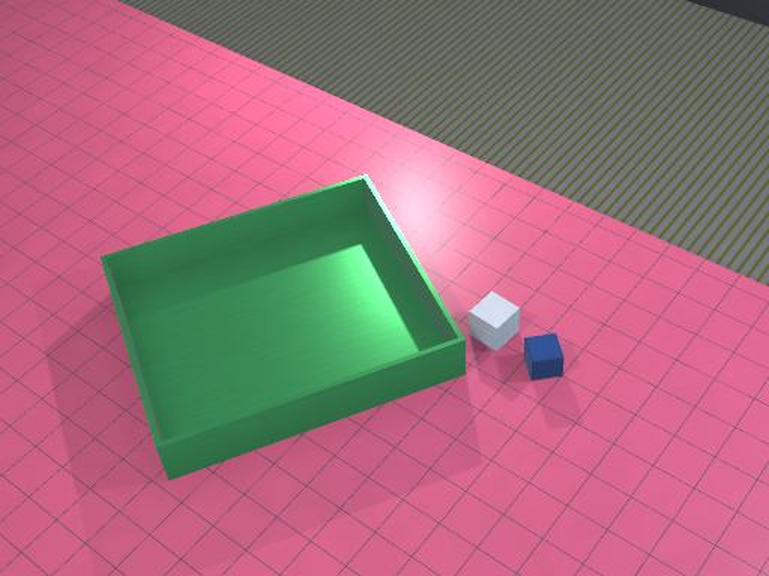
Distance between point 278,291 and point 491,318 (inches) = 9.9
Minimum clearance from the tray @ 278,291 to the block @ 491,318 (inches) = 1.0
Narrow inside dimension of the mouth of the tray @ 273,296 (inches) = 10.7
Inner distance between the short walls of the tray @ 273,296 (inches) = 12.2
